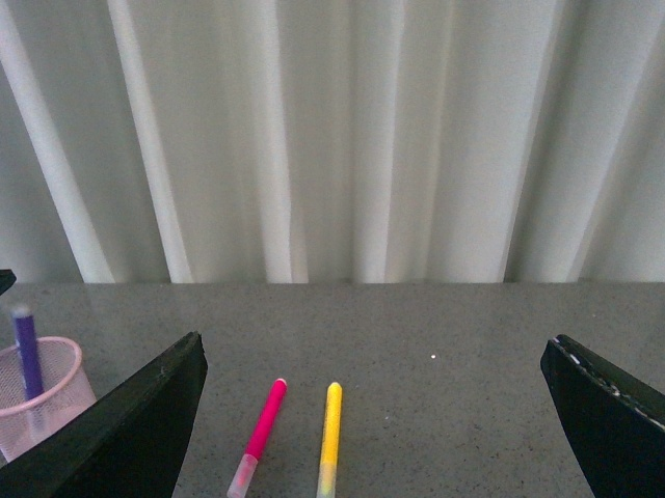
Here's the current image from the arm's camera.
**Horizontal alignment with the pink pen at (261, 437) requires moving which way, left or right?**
left

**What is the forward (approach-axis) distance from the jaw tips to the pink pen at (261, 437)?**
178 millimeters

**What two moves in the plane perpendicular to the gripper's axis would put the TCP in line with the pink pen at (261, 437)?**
left by 77 millimeters / down by 280 millimeters

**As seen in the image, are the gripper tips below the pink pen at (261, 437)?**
no

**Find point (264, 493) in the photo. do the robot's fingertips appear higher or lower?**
higher

